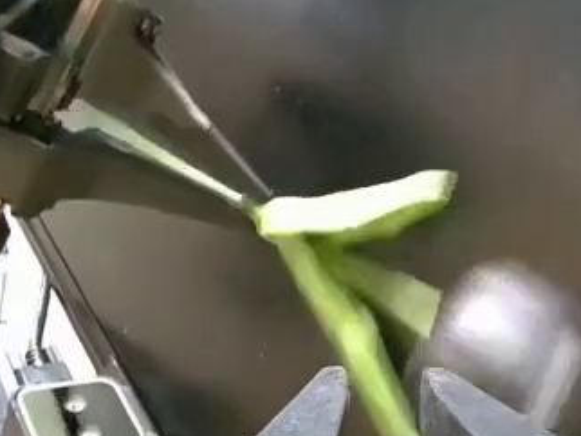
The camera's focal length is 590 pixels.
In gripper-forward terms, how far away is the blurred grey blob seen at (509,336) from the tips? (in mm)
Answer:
Around 29 mm.
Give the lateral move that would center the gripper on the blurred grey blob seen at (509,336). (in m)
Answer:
0.029 m right.
